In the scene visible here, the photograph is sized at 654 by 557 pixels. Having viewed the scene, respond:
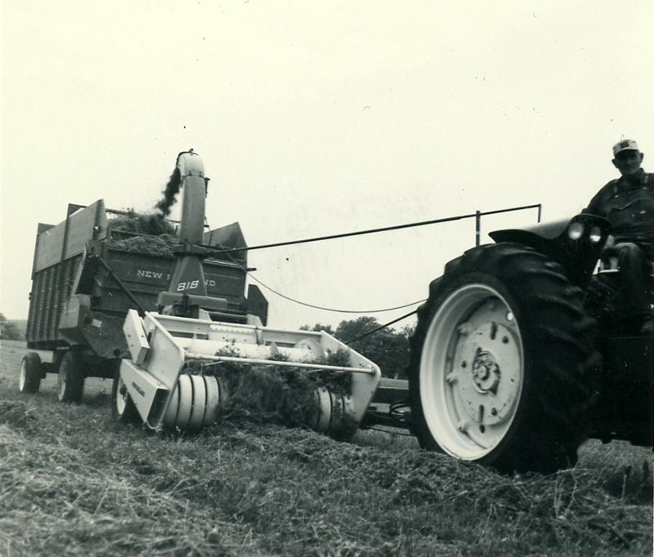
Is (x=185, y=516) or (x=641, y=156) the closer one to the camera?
(x=185, y=516)

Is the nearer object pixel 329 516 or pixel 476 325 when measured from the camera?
pixel 329 516

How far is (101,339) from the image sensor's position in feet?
30.8

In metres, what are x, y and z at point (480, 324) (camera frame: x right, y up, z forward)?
(0.90, -0.27, 4.64)

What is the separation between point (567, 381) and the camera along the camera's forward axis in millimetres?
3643

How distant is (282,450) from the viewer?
5121 millimetres

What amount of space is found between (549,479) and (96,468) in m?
2.29

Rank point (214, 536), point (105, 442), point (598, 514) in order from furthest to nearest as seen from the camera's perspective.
1. point (105, 442)
2. point (598, 514)
3. point (214, 536)

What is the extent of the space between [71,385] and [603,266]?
7.12 m

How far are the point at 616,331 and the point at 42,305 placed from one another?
9761 mm

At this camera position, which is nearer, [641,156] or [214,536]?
[214,536]

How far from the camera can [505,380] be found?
4.30 m

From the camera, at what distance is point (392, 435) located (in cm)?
721

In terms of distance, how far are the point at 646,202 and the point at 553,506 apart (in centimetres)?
197

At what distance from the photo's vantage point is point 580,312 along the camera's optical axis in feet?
12.3

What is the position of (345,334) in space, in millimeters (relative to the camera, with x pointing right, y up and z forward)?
(329, -1002, 14125)

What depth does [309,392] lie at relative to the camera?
6.39 m

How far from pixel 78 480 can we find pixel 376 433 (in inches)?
172

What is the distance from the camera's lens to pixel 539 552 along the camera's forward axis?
3.09 metres

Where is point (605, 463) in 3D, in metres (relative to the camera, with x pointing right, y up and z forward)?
(1.88, -1.25, 5.34)

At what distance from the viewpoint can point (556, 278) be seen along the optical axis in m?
3.93

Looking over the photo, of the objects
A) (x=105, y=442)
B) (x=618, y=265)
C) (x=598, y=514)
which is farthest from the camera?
(x=105, y=442)

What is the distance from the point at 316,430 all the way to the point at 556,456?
9.51 feet
